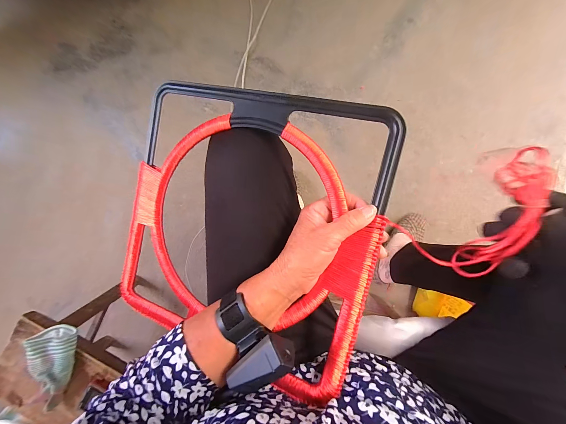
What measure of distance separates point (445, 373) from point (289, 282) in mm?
309

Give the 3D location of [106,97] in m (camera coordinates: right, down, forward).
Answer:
(-0.601, -0.390, 0.810)

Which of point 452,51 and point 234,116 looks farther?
point 452,51

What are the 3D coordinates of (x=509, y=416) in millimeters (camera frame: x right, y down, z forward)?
(275, 248, 288)

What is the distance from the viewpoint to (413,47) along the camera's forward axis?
0.77 metres

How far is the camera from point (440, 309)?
645 millimetres

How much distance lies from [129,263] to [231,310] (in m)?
0.22

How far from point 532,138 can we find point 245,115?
3.072 ft

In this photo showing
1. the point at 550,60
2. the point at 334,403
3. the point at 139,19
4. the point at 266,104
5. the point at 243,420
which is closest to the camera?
the point at 243,420

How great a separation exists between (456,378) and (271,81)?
0.87m

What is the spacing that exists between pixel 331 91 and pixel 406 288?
0.69m

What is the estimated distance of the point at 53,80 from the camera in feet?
2.78

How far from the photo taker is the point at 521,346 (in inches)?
11.36

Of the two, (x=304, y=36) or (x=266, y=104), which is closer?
(x=266, y=104)

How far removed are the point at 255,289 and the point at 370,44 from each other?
2.908ft

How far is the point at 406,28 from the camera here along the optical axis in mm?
769

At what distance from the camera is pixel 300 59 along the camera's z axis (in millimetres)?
796

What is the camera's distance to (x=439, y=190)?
74.6 centimetres

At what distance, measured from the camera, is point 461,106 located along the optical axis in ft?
2.49

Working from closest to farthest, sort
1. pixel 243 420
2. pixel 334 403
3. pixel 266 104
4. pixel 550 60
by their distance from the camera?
pixel 243 420, pixel 334 403, pixel 266 104, pixel 550 60

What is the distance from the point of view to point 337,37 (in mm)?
796

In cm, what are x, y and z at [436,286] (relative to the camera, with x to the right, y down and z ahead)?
(32.2, 15.5, 49.6)
